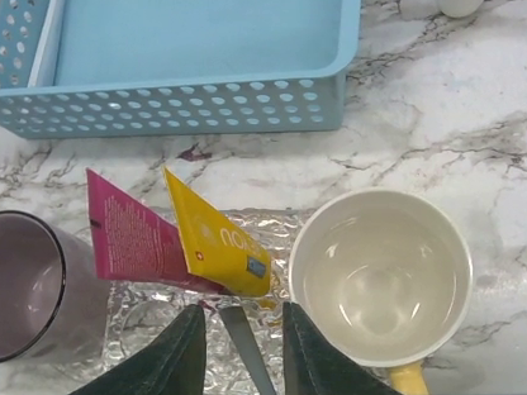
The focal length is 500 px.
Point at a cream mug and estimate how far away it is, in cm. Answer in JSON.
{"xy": [381, 269], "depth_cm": 31.1}
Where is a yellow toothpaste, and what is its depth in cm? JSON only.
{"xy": [222, 252], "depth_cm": 21.7}
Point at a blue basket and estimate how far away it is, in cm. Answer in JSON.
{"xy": [207, 39], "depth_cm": 39.5}
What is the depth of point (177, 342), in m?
0.11
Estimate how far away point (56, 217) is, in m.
0.39
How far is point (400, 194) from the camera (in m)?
0.22
